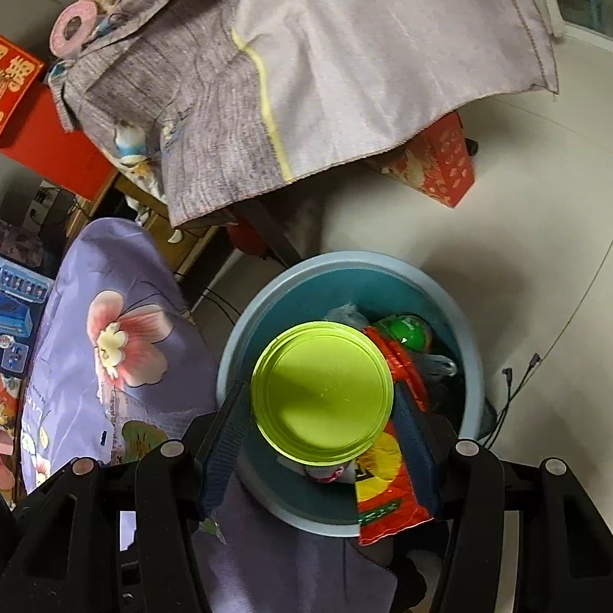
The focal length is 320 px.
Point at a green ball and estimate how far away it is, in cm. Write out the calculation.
Pixel: (407, 333)
Edge pixels: (389, 316), (430, 345)
Span in the image = sqrt((430 - 389)^2 + (345 - 316)^2) = 50 px
Actual span ≈ 5.2 cm
Depth = focal length * actual span / span in the image = 320 * 5.2 / 50 = 33.3 cm
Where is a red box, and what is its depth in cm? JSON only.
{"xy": [438, 163], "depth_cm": 55.6}
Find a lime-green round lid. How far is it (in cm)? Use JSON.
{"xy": [322, 392], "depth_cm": 12.5}
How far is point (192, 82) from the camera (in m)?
0.446
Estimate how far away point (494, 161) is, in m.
0.656
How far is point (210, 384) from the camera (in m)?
0.302
